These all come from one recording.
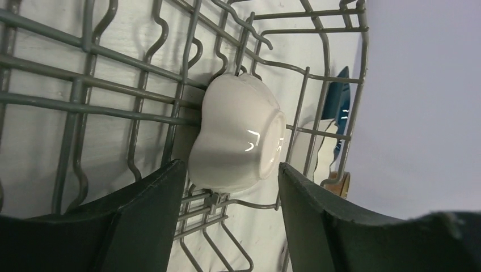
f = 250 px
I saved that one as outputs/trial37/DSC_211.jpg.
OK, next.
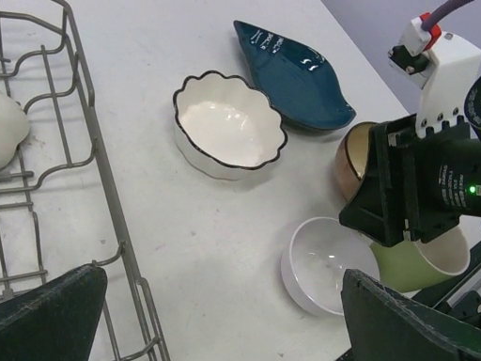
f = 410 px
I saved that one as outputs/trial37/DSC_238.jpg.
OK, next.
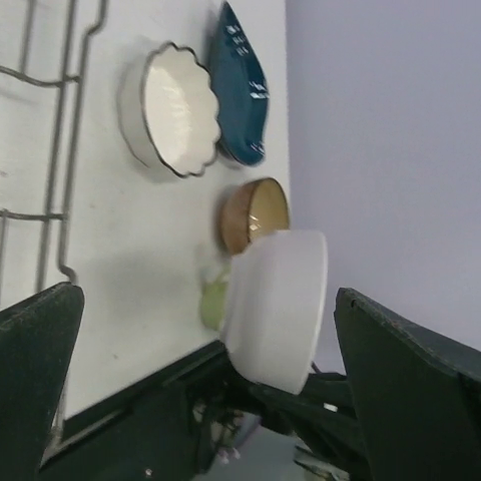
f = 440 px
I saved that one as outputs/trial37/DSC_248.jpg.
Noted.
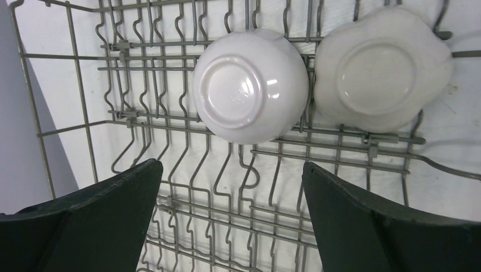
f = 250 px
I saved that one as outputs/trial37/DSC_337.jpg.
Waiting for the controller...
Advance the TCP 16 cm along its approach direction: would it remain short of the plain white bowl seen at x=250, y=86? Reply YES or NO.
NO.

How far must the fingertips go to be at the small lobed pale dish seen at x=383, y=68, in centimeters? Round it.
~12 cm.

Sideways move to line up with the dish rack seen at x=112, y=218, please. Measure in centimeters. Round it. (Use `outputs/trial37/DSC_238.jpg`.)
12 cm to the left.

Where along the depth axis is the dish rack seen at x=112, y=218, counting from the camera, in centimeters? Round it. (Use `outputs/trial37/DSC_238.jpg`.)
~41 cm.

